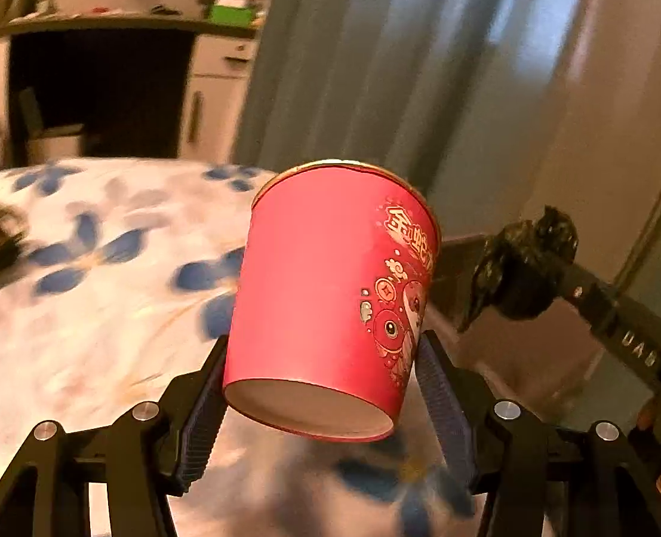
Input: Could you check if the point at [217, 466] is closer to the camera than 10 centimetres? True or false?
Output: False.
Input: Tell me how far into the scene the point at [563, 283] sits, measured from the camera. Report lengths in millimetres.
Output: About 166 millimetres.
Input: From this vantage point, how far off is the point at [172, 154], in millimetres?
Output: About 1281 millimetres.
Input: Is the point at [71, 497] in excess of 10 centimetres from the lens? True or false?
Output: False.
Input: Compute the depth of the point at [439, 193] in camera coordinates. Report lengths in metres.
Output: About 0.711 metres.
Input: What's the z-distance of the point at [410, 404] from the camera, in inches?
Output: About 9.5 inches.
